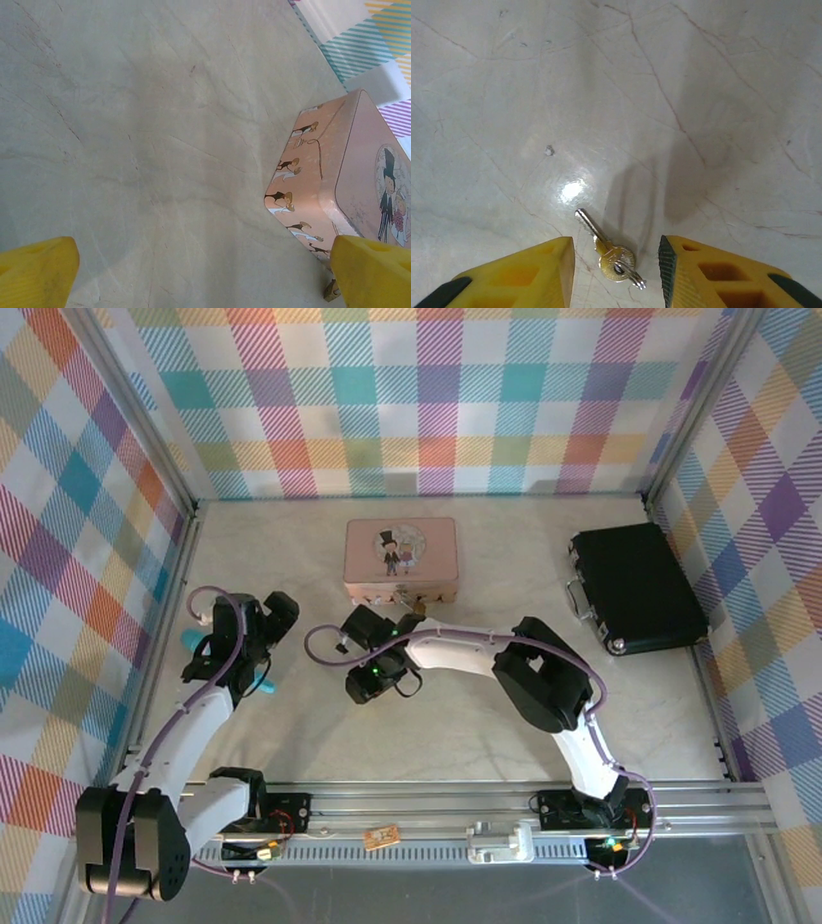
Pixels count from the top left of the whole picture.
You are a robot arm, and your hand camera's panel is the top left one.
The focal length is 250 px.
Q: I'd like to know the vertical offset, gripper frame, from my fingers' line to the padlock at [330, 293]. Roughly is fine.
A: Shift 220 millimetres down to line up.
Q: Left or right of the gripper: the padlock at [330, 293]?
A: The padlock at [330, 293]? right.
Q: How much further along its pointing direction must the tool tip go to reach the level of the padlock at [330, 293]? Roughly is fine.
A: 136 millimetres forward.
